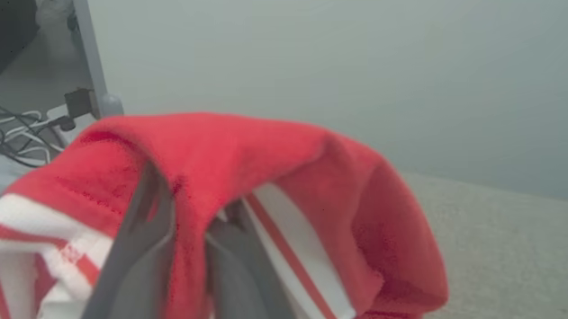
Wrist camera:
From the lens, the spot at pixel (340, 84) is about 24 in away.
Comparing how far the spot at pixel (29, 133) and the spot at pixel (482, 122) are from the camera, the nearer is the spot at pixel (482, 122).
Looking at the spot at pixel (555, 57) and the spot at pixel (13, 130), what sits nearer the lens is the spot at pixel (555, 57).
